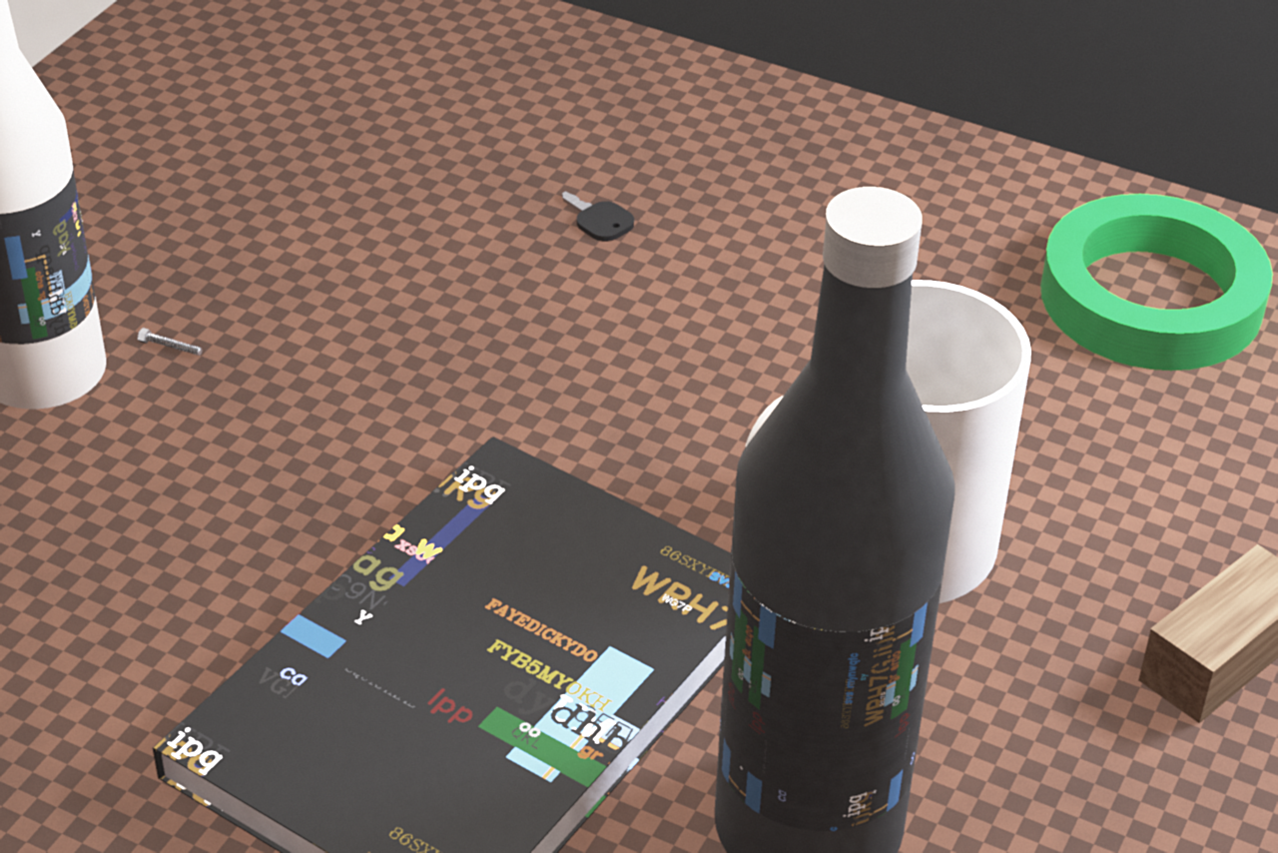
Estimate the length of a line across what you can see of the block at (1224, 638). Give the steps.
Real size ≈ 4.3 cm
Opposite edges: (1190, 598), (1255, 675)
Size in pixels = √((1255 - 1190)² + (675 - 598)²) = 101 px
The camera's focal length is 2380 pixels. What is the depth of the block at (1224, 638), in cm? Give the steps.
Distance = focal length · real size / size in pixels = 2380 · 4.3 / 101 = 101.3 cm
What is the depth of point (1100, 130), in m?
1.544
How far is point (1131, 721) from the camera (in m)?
0.992
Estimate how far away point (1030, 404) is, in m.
1.138
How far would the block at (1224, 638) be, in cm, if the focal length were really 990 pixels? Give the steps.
Distance = focal length · real size / size in pixels = 990 · 4.3 / 101 = 42.1 cm
